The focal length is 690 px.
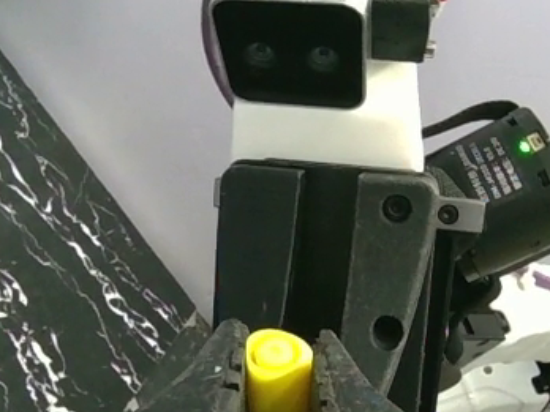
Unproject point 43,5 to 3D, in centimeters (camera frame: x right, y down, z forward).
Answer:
(-25.1, -21.7, 76.4)

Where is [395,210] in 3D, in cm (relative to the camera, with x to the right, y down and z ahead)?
(3.3, 0.2, 18.4)

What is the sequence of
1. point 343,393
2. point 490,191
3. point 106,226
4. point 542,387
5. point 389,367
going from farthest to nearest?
point 106,226 > point 542,387 > point 490,191 > point 389,367 > point 343,393

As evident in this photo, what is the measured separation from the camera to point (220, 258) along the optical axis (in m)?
0.18

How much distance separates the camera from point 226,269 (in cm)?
18.3

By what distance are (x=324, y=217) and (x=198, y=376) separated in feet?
0.29

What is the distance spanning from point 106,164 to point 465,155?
0.59m

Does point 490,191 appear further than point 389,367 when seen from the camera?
Yes

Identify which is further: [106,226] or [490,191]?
[106,226]

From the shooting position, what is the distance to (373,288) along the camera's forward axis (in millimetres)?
177

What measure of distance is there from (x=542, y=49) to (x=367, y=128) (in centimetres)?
53.9

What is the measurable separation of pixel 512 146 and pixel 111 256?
528mm

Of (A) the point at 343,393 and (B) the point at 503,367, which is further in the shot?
(B) the point at 503,367

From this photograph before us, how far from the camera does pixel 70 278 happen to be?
2.098ft

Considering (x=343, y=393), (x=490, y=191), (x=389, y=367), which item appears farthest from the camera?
(x=490, y=191)

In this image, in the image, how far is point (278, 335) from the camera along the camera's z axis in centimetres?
12.4

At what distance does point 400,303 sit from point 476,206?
0.04m

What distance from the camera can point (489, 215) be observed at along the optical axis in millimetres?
258

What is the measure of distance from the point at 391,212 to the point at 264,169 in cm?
3.6

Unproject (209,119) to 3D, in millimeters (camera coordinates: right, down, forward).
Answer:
(-71, -94, 764)

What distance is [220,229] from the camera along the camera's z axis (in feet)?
0.61

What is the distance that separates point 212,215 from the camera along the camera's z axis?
31.36 inches

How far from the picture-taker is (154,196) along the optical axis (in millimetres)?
801
